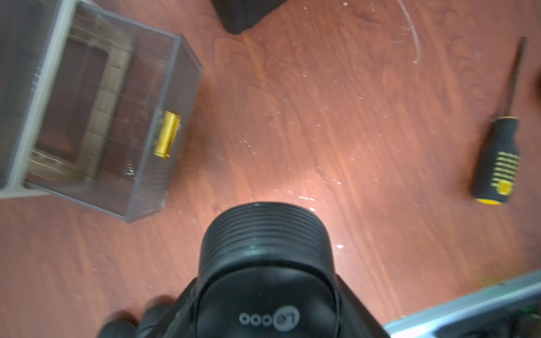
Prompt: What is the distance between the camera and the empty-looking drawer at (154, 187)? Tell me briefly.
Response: Around 23.2 centimetres.

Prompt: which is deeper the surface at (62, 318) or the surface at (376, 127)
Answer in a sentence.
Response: I'd go with the surface at (62, 318).

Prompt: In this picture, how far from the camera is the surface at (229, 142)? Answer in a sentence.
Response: The surface at (229, 142) sits about 26.3 centimetres away.

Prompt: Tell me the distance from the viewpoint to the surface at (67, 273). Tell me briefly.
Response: Around 28.6 centimetres.

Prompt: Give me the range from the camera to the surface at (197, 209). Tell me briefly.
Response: About 26.7 centimetres.

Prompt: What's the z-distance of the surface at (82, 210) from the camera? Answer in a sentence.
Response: I'd estimate 28.4 centimetres.

